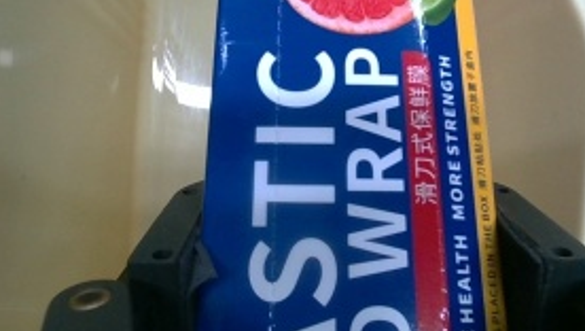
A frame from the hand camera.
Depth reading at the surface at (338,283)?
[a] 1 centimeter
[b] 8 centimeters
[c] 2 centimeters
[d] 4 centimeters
[b] 8 centimeters
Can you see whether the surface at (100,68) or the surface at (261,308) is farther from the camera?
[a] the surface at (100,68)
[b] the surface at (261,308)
[a] the surface at (100,68)
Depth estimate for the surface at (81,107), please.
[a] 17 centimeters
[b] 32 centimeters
[a] 17 centimeters
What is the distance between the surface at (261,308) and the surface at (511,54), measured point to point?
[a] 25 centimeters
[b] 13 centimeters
[b] 13 centimeters
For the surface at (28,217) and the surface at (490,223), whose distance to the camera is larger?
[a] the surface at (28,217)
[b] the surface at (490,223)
[a] the surface at (28,217)
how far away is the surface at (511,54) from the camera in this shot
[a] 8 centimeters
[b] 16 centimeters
[b] 16 centimeters
